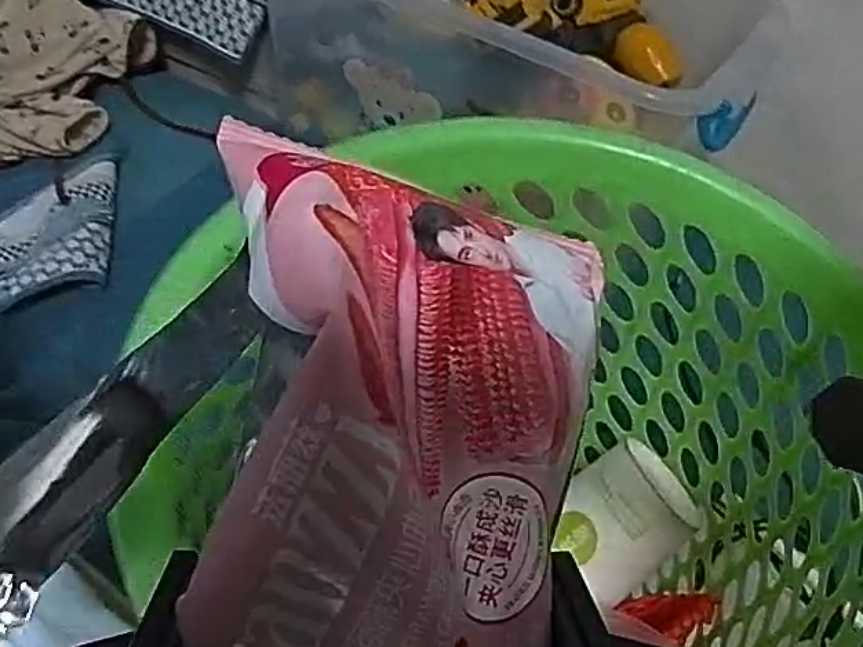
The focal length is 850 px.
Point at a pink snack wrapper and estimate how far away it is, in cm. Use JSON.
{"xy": [366, 631], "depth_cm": 10.1}
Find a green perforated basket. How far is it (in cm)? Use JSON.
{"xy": [855, 593], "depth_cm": 25.5}
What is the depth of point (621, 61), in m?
0.72
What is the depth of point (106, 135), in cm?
86.7
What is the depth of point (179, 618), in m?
0.10
